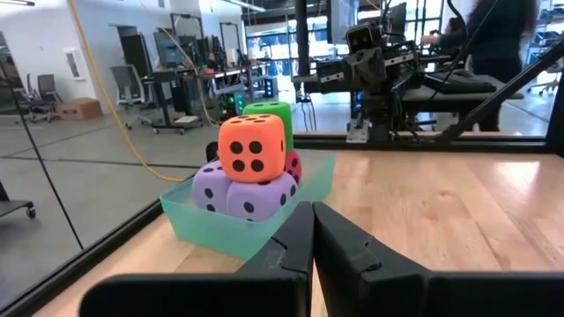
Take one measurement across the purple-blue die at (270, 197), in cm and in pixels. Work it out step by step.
True size ≈ 9.5 cm
Endpoints: (228, 205), (295, 193)
Size in pixels = √((295 - 228)² + (205 - 193)²) = 68 px
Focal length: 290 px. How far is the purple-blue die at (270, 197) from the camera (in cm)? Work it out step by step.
Depth = focal length × true size / size in pixels = 290 × 9.5 / 68 = 40.5 cm
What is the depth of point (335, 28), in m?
1.135
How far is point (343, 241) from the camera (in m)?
0.073
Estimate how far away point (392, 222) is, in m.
0.426
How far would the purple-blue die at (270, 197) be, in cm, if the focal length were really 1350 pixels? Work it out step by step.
Depth = focal length × true size / size in pixels = 1350 × 9.5 / 68 = 188.6 cm
